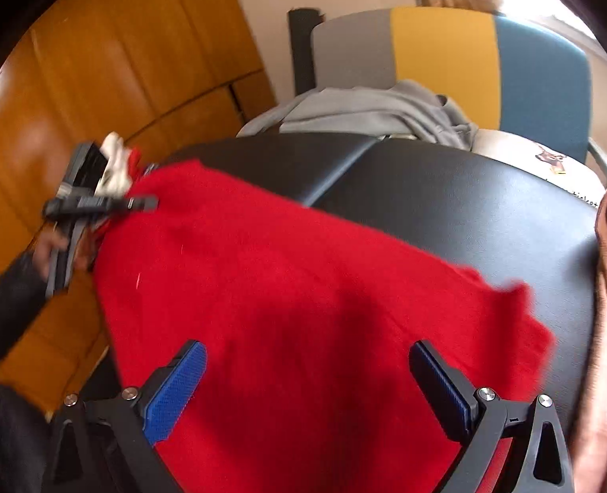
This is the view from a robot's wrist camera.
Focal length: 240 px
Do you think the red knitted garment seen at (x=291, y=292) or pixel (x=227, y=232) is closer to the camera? the red knitted garment seen at (x=291, y=292)
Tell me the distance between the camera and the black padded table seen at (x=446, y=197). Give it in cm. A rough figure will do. 24 centimeters
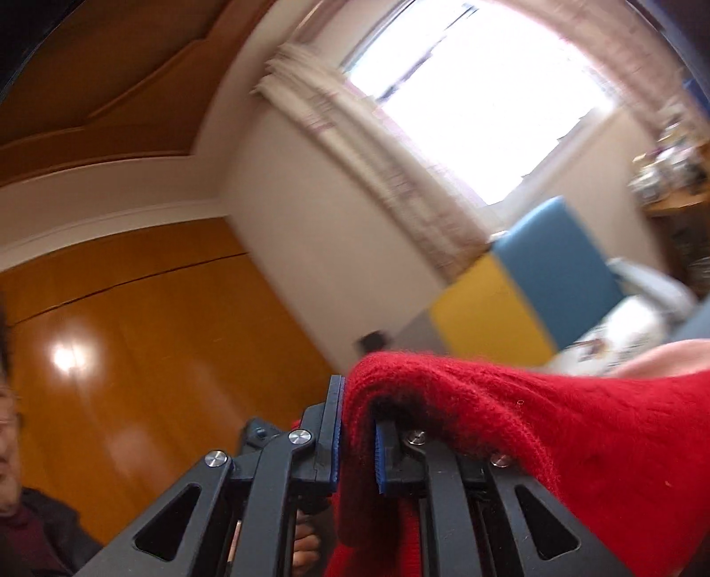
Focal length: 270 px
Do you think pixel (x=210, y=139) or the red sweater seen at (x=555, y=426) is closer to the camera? the red sweater seen at (x=555, y=426)
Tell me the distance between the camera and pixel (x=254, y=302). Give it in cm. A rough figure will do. 181 centimeters
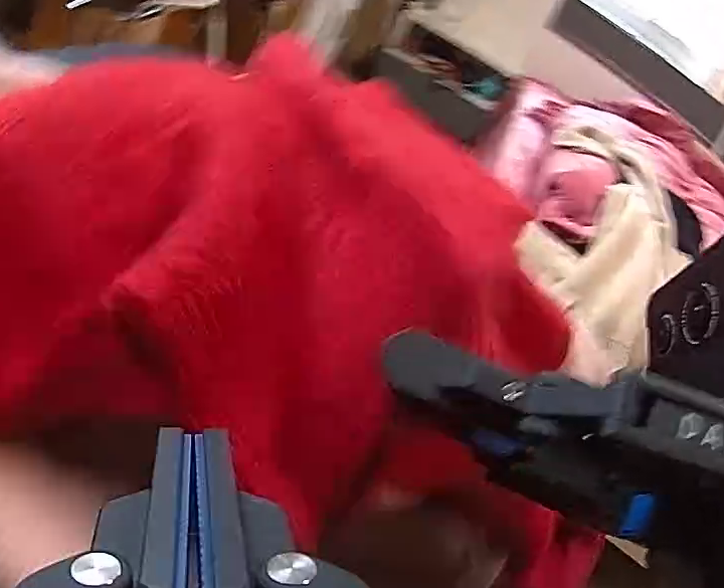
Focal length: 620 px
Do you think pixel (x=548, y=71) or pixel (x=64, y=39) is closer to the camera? pixel (x=64, y=39)
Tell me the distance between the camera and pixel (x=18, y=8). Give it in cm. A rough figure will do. 101 centimeters
